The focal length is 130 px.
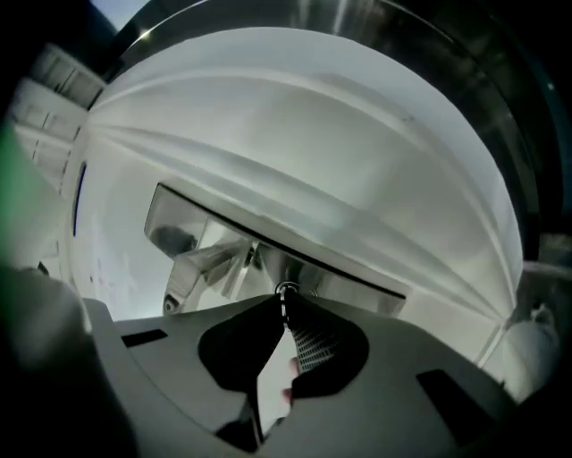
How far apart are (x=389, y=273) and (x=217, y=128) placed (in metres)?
0.18

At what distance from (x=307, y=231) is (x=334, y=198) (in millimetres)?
29

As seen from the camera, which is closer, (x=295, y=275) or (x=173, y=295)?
(x=173, y=295)

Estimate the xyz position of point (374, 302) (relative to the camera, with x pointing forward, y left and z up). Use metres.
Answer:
(0.113, -0.088, -0.076)

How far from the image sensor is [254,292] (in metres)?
0.12

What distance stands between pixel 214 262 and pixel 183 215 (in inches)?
3.02

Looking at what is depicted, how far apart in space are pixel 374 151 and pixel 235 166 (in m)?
0.10

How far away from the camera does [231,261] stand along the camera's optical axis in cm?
11.2

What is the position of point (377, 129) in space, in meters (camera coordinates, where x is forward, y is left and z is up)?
(0.067, -0.059, 0.065)

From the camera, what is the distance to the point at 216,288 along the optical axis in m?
0.12

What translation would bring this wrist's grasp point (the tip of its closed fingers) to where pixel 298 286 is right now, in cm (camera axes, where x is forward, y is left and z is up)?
(0.6, -1.7, 0.2)

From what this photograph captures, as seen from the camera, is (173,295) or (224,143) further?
(224,143)

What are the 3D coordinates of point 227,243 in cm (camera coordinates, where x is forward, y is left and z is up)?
(11.1, 5.2, -1.4)

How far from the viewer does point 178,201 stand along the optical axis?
0.396 feet

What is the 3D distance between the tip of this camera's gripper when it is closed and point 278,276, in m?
0.01

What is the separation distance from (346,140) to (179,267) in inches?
5.07

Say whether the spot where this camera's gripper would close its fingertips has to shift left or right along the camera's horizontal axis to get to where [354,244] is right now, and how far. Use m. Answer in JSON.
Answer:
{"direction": "right", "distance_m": 0.055}

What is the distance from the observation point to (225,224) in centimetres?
11.7

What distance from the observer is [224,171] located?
0.09 metres

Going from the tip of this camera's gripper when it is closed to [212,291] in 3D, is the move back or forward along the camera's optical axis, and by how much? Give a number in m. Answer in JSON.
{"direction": "forward", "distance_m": 0.021}

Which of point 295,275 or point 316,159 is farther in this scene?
point 295,275

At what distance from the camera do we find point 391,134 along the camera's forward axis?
0.07 meters

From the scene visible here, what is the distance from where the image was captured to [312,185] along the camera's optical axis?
0.281 feet

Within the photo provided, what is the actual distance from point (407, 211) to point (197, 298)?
15.6 centimetres

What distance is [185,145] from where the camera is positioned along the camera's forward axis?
3.56 inches
